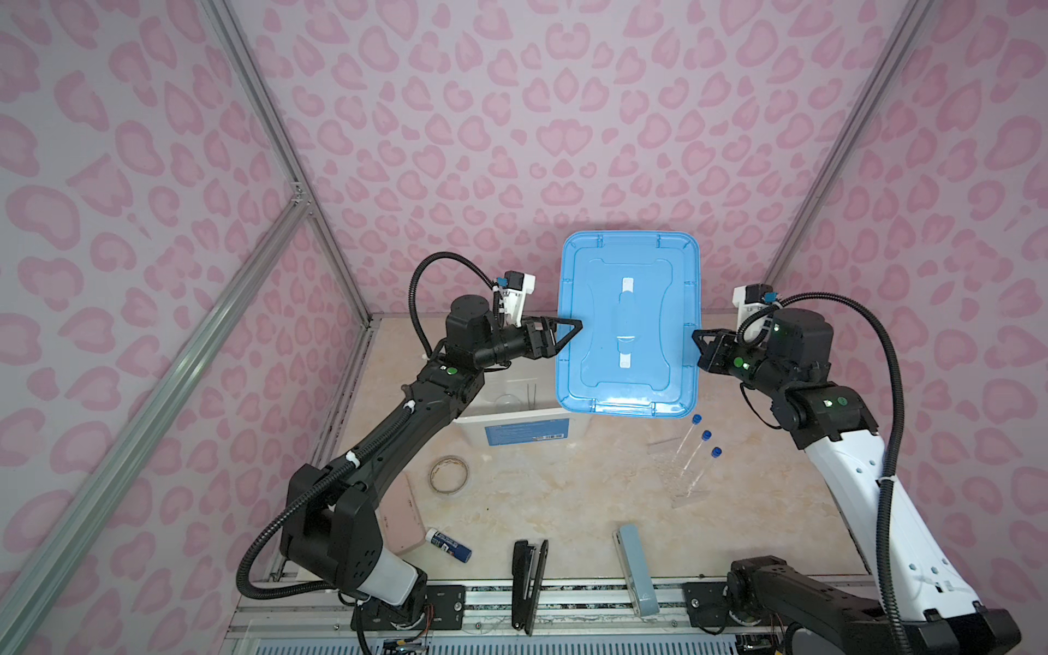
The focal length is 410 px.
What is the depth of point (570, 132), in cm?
88.4
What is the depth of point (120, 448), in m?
0.530
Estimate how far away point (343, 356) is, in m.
1.161
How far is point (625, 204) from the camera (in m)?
1.003
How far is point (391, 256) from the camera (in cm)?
111.2
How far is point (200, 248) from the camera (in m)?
0.684
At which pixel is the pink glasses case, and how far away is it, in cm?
(400, 513), 83.5 cm
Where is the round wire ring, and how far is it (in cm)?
(448, 474), 92.1 cm
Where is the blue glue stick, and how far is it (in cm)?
(433, 535), 81.1 cm
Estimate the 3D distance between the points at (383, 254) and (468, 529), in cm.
73.3
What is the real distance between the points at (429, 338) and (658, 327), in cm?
39.4
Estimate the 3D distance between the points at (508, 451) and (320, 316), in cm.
59.6
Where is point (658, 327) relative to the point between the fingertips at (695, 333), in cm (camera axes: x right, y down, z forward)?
-6.4, -1.2, 0.8
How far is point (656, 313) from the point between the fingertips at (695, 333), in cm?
7.7
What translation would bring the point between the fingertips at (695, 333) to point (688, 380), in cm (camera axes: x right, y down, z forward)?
-1.2, 8.2, 0.1
